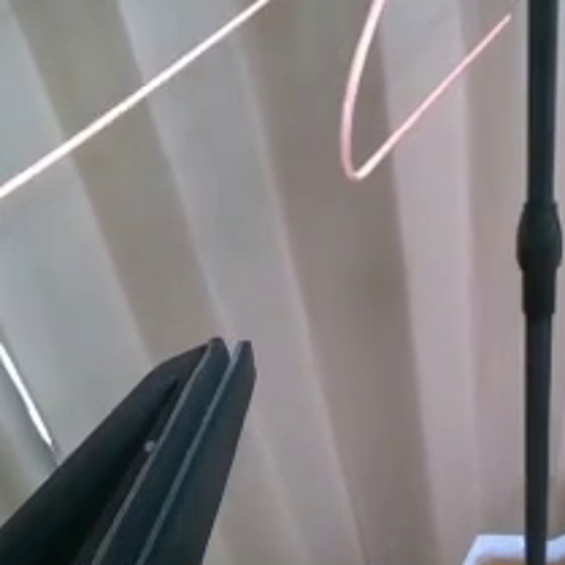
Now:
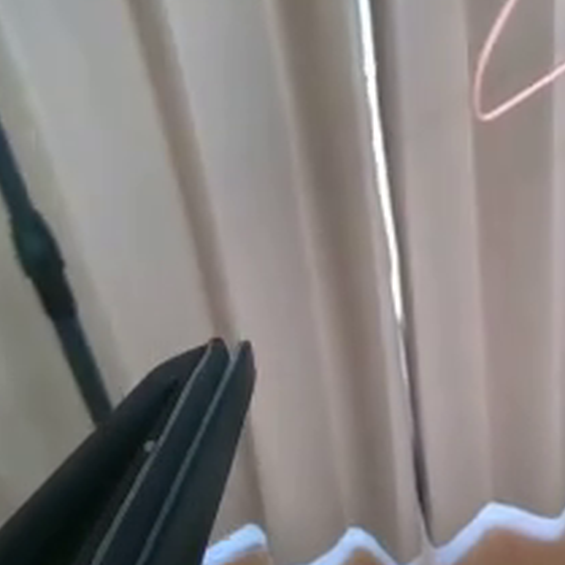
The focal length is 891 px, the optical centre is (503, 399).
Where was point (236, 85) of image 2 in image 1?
out of view
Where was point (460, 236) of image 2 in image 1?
[109, 353]
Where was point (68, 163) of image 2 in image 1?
out of view
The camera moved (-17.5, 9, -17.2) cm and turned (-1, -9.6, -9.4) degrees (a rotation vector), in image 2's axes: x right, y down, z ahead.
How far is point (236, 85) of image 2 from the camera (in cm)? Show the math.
In image 1: out of view, so can't triangulate
Depth by eye ~ 93.9 cm
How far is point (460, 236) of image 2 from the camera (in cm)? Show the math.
In image 1: (109, 353)
Lens distortion: small
Without the rotation = (109, 353) rotated by (1, 9.6, 9.4) degrees = (289, 292)
Disparity in x = 289 - 460 = -171 px
Pixels from centre = 289 - 503 = -214 px
Depth = (focal length * move right - pixels from centre * move ahead) / disparity = (891 * (-17.5) - (-214) * (-17.2)) / (-171) = (-15592.5 - 3680.8) / (-171) = -19273.3 / (-171) = 112.7 cm
